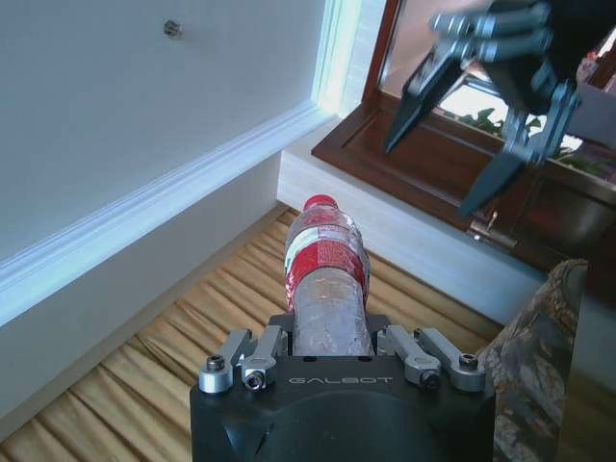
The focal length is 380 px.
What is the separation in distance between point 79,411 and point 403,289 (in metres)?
1.494

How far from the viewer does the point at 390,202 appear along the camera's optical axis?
165.0 centimetres

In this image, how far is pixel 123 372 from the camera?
1597mm

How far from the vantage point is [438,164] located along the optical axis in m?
1.644

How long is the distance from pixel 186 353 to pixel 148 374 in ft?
0.558

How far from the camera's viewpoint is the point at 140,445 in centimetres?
140.8

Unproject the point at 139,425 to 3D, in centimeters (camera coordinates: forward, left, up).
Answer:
(145.2, 65.8, -73.8)

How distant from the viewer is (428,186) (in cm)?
159.4

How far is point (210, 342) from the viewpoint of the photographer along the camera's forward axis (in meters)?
1.737

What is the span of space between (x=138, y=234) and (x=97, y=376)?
0.701 m

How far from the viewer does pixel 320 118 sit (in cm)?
196.5

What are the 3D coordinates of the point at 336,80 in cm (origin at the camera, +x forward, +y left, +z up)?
(193.8, -13.9, 79.4)

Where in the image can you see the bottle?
[327,279]

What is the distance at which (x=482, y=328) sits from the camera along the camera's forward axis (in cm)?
173.5

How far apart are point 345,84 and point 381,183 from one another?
0.653 m
